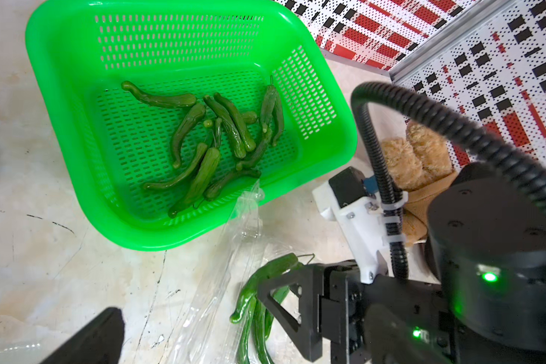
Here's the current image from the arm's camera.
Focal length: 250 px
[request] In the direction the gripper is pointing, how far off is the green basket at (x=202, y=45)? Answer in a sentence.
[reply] The along-axis distance from the fingertips to the green basket at (x=202, y=45) works out to 36.7 cm.
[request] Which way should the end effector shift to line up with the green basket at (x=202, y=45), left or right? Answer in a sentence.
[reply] Relative to the gripper, the green basket at (x=202, y=45) is on the left.
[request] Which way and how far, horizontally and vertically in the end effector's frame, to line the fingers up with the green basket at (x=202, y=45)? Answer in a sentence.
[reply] To center the green basket at (x=202, y=45) on the tool axis, the gripper moves 6.1 cm left and 8.3 cm up.
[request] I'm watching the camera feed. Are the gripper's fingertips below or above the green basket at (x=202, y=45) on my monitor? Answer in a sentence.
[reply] In the photo, the gripper's fingertips are below the green basket at (x=202, y=45).
